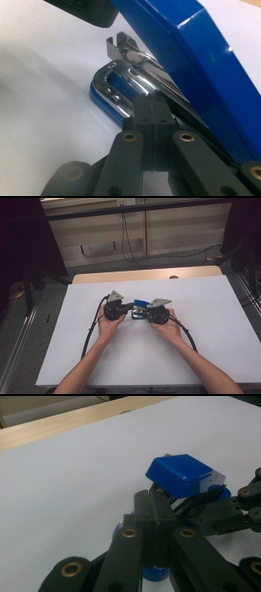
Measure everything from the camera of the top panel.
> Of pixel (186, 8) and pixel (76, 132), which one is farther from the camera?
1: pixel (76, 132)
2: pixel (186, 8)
1: pixel (76, 132)
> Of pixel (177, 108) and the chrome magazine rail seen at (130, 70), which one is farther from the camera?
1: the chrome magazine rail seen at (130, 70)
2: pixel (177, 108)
1: the chrome magazine rail seen at (130, 70)
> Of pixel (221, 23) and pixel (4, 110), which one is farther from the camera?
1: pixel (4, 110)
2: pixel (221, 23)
2: pixel (221, 23)
